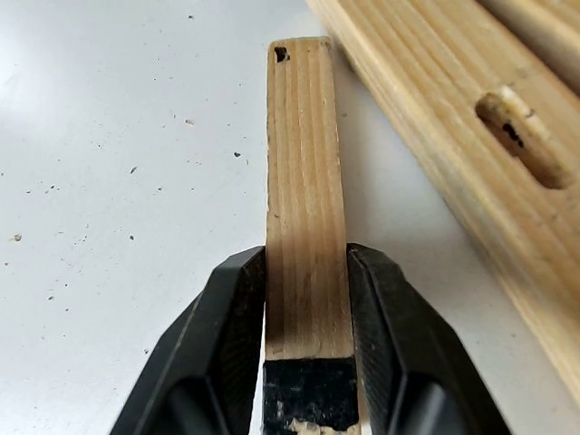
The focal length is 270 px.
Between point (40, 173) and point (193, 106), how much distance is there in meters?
0.084

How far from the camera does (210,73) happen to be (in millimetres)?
139

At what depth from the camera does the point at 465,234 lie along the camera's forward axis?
102mm

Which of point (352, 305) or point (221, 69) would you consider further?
point (221, 69)

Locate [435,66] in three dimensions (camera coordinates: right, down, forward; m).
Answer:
(0.047, -0.058, 0.094)

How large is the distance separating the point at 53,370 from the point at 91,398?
0.021 meters

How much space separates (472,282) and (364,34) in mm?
102

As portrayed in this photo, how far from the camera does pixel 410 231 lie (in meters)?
0.108

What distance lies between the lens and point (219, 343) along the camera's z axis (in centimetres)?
5.8

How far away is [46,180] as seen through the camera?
134 millimetres

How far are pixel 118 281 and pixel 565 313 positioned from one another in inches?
5.84

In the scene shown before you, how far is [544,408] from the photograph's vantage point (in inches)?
3.34

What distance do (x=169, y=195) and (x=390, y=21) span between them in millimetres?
114

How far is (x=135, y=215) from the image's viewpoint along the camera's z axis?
0.121 m

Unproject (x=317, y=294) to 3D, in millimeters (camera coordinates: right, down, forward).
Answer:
(7, 19, 87)

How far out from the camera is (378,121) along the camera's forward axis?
124 millimetres

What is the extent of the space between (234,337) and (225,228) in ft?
0.191

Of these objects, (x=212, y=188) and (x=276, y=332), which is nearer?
(x=276, y=332)

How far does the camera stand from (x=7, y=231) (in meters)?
0.128

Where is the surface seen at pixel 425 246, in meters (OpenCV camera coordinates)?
(0.049, 0.005, 0.105)

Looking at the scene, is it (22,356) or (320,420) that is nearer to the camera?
(320,420)
